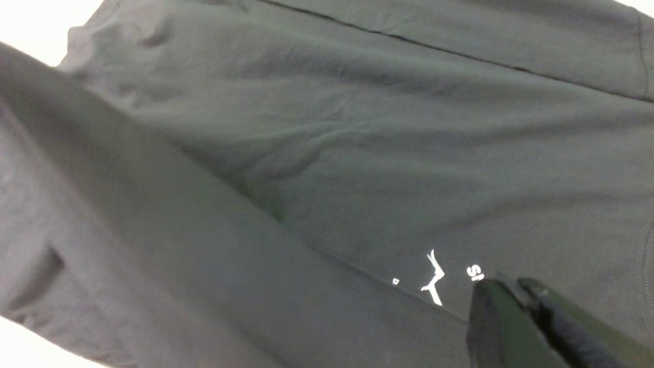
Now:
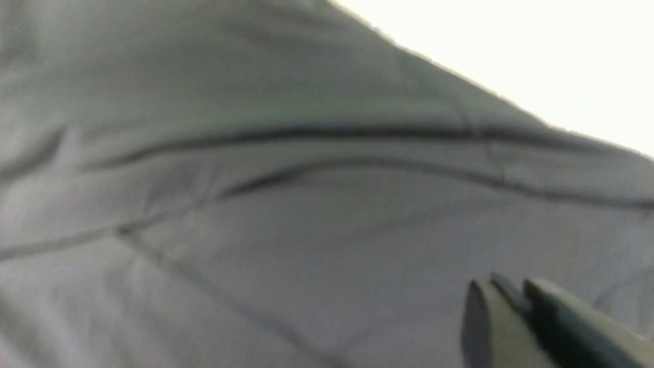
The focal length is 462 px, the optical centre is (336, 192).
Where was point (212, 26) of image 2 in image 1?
out of view
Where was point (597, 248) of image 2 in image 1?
out of view
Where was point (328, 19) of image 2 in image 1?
out of view
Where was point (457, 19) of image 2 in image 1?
out of view
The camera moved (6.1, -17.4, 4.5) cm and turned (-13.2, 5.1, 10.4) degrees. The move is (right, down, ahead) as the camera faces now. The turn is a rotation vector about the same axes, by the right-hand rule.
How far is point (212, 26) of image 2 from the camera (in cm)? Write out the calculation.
In image 1: out of view, so can't triangulate
Estimated depth ≈ 35.3 cm
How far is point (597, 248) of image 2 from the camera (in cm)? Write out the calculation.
In image 1: out of view, so can't triangulate
Estimated depth ≈ 29.5 cm
